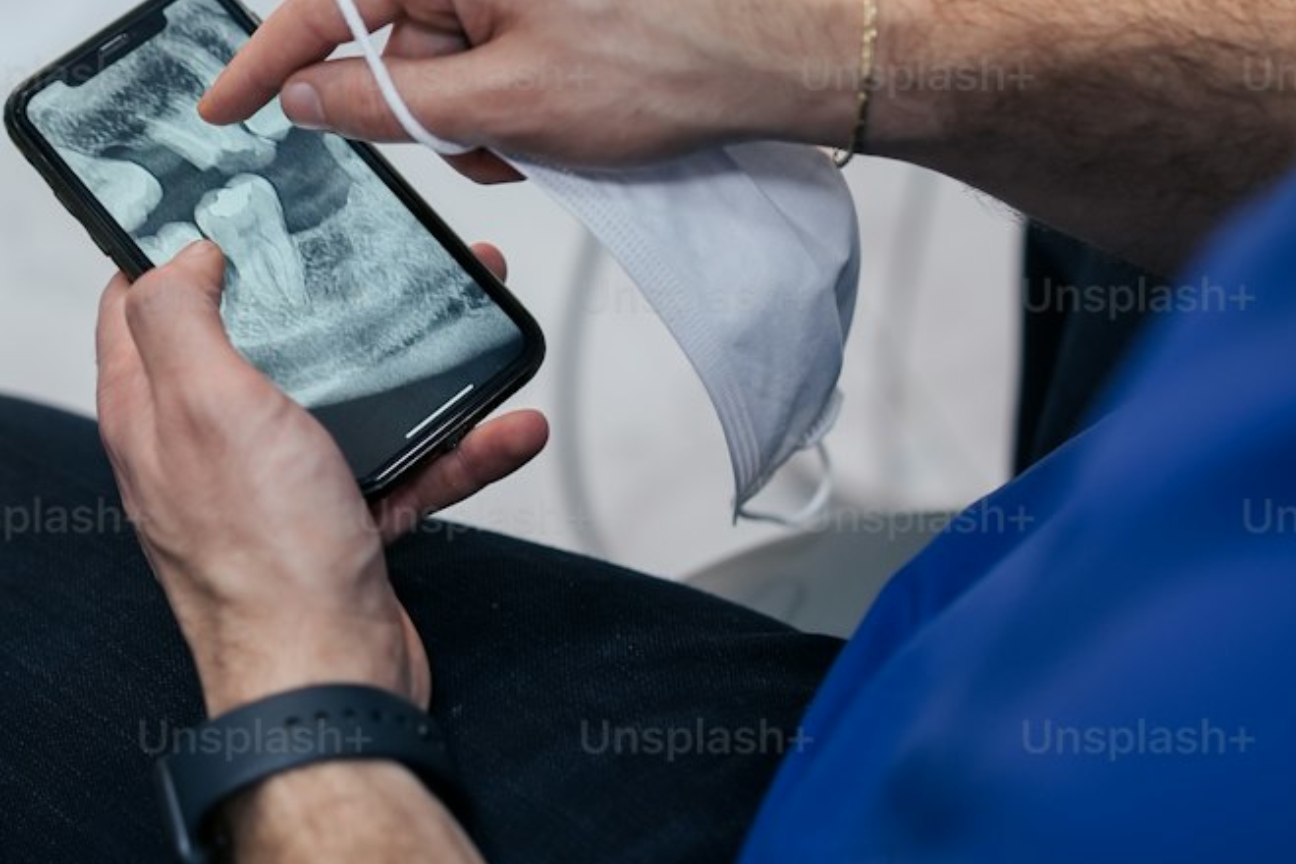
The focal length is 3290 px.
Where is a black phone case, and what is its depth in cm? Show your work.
Location: (360, 148)
Opposite edges: (54, 59), (507, 395)
Size in the image = √((507 - 54)² + (395 - 59)²) = 564 px
Real size ≈ 14.9 cm
Distance = focal length · real size / size in the image = 3290 · 14.9 / 564 = 86.9 cm
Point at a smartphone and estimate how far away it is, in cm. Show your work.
Location: (277, 230)
Opposite edges: (71, 48), (484, 413)
Size in the image = √((484 - 71)² + (413 - 48)²) = 551 px
Real size ≈ 14.7 cm
Distance = focal length · real size / size in the image = 3290 · 14.7 / 551 = 87.8 cm
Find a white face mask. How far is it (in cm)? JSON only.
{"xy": [711, 266], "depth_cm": 84.1}
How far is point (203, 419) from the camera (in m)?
0.782
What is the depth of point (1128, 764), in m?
0.579
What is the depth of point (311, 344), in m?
0.859
